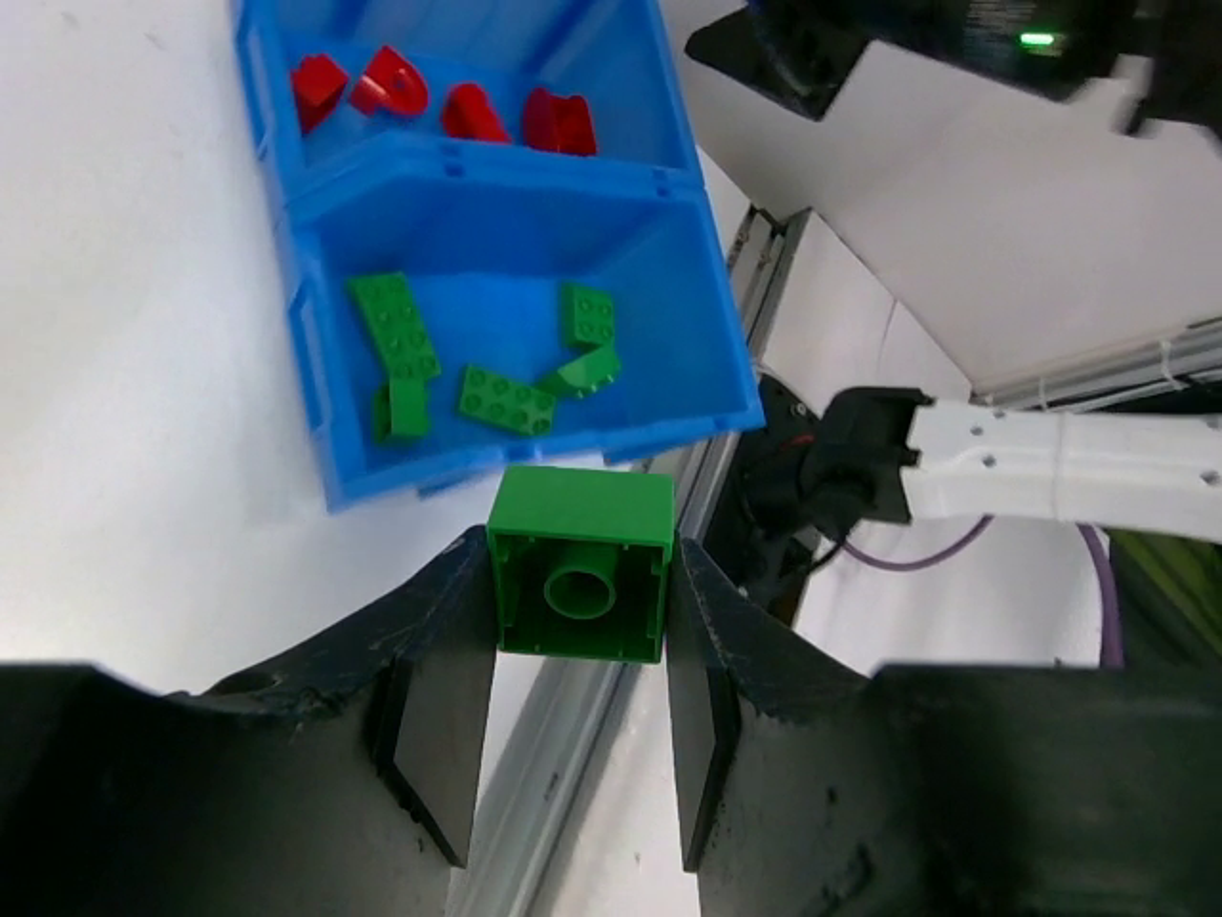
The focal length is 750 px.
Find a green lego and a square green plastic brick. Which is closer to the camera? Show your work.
Green lego: pixel (510, 405), depth ≈ 46.7 cm
Square green plastic brick: pixel (579, 539), depth ≈ 12.7 cm
Depths: 12.7 < 46.7
Closer to the camera: square green plastic brick
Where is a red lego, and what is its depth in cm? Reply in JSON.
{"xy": [392, 85], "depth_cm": 45.6}
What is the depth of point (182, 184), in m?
0.393
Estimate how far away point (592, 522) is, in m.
0.129
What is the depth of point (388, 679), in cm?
7.7
